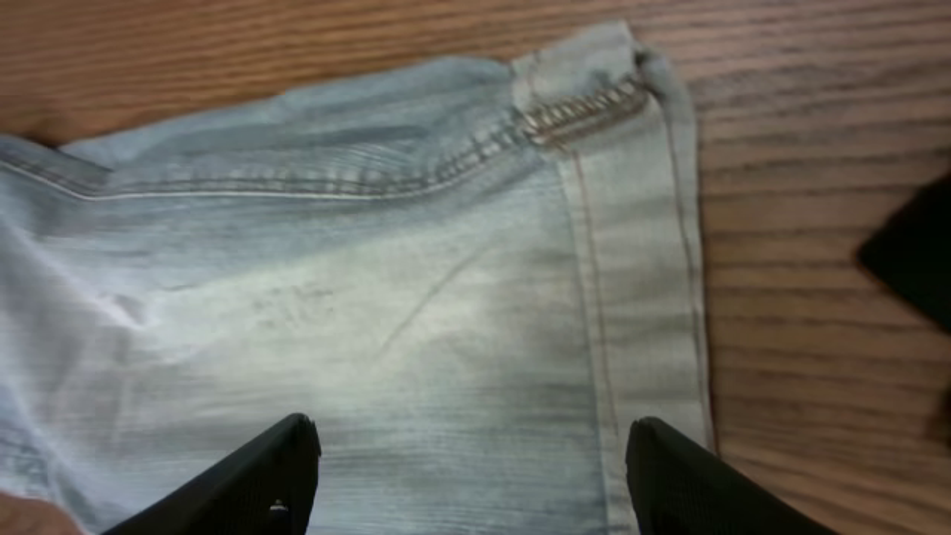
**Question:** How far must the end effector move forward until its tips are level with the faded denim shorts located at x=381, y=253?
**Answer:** 111 mm.

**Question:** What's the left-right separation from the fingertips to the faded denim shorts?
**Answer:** Left 38 mm.

